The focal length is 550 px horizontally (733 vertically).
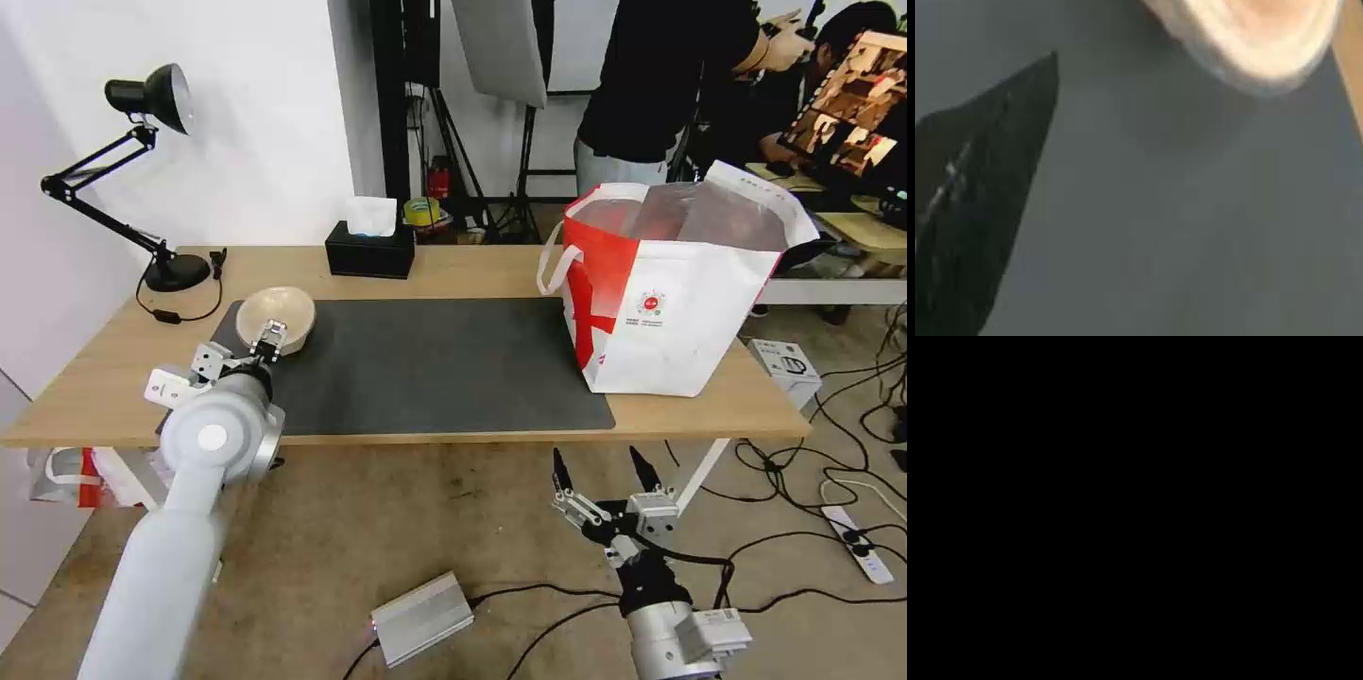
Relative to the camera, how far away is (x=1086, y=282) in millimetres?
229

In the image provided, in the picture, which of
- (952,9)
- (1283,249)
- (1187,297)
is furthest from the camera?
(1283,249)

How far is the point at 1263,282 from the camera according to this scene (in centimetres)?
30.9

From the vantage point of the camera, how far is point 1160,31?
279 millimetres

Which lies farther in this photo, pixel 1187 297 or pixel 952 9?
pixel 1187 297

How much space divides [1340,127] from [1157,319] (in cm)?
22.2

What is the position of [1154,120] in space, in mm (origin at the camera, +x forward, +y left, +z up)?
(267, -8, 18)

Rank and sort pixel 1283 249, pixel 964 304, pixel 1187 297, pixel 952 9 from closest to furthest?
pixel 964 304
pixel 952 9
pixel 1187 297
pixel 1283 249

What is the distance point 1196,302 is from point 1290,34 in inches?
4.23

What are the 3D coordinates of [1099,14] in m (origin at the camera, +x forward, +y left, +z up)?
(0.253, 0.018, 0.054)

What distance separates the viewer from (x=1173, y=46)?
28.5cm

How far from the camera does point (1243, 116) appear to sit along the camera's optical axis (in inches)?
12.57

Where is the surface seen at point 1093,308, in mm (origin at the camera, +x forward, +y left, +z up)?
(230, 17, -42)

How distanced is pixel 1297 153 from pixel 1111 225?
166 mm

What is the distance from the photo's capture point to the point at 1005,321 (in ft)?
0.672

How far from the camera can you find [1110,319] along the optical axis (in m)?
0.234

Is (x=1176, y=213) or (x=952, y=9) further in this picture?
(x=1176, y=213)

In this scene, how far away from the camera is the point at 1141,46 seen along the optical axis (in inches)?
10.60

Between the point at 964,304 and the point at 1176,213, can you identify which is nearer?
the point at 964,304

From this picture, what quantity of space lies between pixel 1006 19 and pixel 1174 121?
0.308ft

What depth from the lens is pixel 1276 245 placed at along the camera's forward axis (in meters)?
0.323

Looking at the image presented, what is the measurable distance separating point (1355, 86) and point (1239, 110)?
180 mm

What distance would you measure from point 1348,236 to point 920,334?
1.161ft
